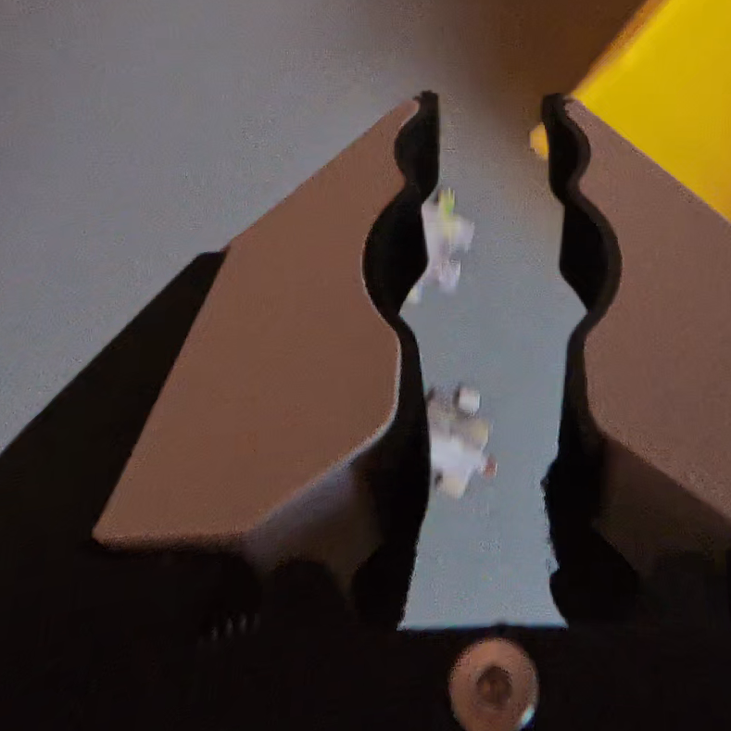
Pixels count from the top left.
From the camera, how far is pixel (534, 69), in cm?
Around 33 cm.

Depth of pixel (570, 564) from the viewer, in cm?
Around 34 cm.

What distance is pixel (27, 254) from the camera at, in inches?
Around 12 in.

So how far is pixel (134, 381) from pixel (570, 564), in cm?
Around 29 cm.

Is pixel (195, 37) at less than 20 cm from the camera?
No.

